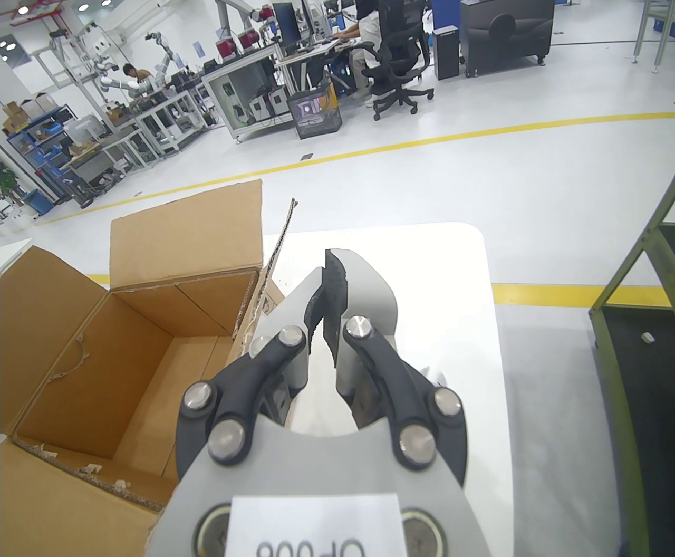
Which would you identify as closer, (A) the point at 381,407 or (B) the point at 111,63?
(A) the point at 381,407

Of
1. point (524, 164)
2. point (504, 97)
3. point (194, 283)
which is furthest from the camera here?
point (504, 97)

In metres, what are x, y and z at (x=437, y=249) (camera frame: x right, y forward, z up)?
(0.191, 0.442, 0.034)

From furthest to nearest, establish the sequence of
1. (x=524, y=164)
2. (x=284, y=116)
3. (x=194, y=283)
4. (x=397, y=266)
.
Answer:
(x=284, y=116), (x=524, y=164), (x=397, y=266), (x=194, y=283)

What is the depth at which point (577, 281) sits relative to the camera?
2.982 ft

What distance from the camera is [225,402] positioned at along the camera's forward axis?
0.212 ft

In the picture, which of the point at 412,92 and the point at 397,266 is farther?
the point at 412,92

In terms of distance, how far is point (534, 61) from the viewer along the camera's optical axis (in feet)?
8.089

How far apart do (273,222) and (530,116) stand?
6.904 ft

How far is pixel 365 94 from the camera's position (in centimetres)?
311.2

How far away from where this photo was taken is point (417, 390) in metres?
0.071

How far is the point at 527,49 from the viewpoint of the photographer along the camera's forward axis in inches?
91.81

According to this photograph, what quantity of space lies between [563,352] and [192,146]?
5.210 meters

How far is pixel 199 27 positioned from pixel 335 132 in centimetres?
415.0

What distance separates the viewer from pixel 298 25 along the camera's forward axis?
2.794 meters

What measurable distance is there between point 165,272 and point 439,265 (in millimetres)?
424

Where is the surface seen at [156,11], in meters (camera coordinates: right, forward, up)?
(-3.152, 4.142, 4.711)

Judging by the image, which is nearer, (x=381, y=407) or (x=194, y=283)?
(x=381, y=407)

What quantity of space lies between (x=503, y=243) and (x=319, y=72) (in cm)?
280.0

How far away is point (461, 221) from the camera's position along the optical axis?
129.9 cm

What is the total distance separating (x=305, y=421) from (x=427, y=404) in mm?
315

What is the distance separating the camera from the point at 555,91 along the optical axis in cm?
192.3

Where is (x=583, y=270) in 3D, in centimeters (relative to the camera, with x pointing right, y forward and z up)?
(101.1, 92.9, -1.0)
